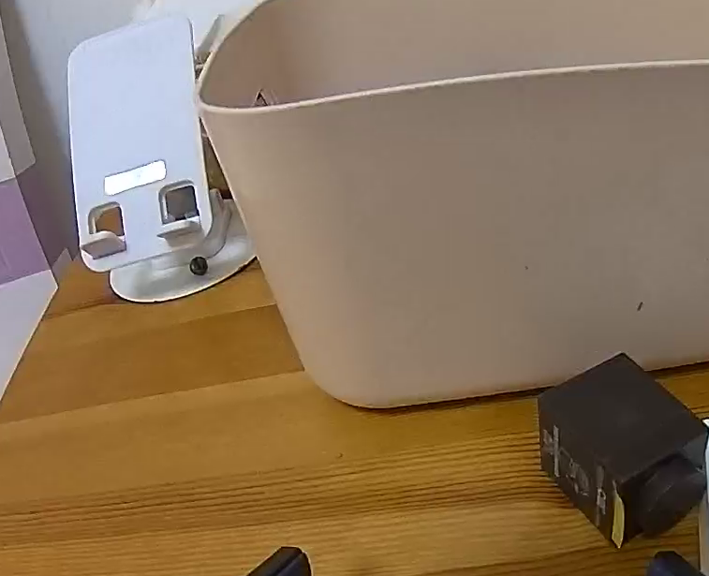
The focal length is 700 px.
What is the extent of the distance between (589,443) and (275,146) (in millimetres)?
112

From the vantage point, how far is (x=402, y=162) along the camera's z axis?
171 millimetres

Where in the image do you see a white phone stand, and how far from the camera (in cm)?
[142, 157], 31.3 cm

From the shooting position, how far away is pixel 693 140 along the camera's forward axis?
0.16 metres

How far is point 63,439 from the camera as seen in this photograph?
0.902 feet

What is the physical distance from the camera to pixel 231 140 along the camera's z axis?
0.18 metres

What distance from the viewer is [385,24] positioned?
33.5 cm

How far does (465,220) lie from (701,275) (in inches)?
2.92

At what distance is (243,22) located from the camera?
0.28 meters

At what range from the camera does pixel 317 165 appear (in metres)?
0.17

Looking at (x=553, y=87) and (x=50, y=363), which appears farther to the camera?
(x=50, y=363)

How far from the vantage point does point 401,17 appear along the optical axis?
0.33 metres

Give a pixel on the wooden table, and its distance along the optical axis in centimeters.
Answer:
[386,532], 20.3 centimeters

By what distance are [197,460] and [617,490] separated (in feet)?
0.49

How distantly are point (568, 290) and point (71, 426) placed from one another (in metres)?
0.21

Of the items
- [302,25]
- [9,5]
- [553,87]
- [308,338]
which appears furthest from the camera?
[9,5]

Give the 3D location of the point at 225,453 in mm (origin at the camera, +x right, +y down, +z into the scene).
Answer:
(-48, 58, 247)

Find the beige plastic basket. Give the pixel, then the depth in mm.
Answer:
[611,195], 173 mm

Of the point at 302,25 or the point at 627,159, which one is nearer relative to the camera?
the point at 627,159

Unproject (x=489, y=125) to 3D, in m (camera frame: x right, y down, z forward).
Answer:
(0.031, -0.039, 0.162)
